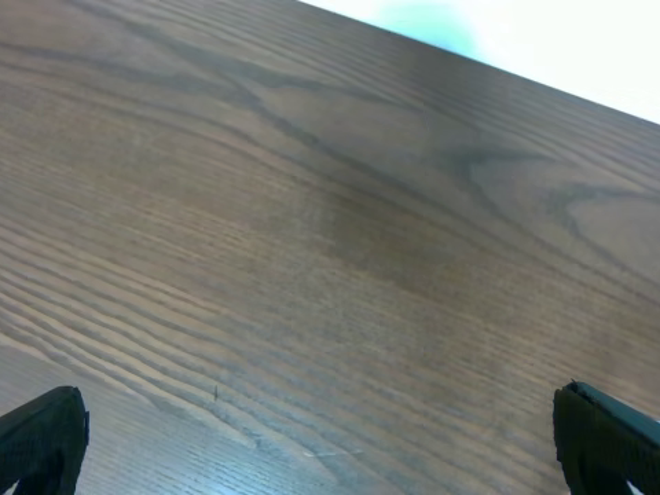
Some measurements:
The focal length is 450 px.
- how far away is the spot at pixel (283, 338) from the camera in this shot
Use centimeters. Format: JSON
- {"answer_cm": 32.6}
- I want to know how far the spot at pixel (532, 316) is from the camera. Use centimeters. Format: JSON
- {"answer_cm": 33.0}
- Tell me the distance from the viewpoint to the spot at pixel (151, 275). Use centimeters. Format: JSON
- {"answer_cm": 33.7}
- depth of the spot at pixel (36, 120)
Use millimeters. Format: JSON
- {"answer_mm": 371}
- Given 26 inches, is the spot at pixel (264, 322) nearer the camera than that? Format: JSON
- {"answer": true}
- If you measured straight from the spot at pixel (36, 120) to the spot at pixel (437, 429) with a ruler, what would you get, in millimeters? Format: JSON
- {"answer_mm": 399}
